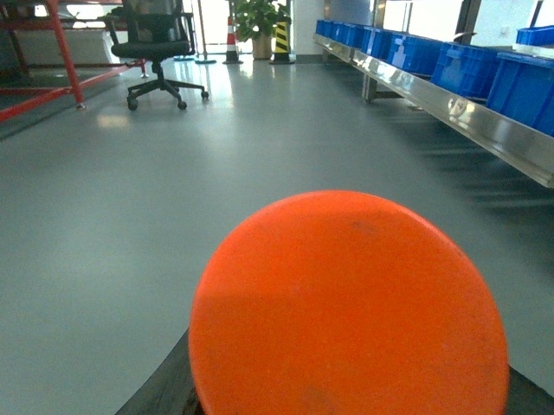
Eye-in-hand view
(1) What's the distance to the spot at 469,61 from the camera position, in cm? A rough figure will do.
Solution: 122 cm
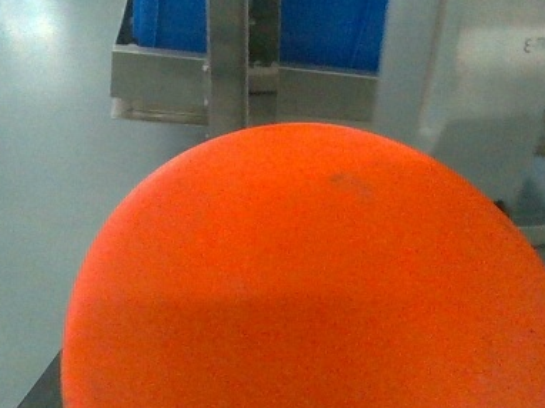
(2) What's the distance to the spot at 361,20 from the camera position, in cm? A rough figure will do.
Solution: 82 cm
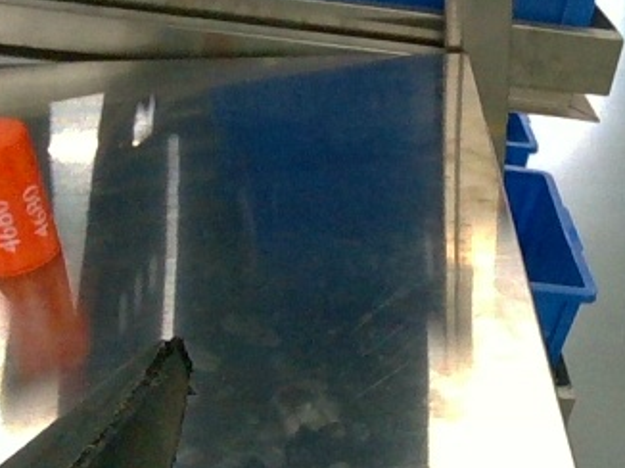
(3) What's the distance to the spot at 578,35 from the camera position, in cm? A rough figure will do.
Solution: 78 cm
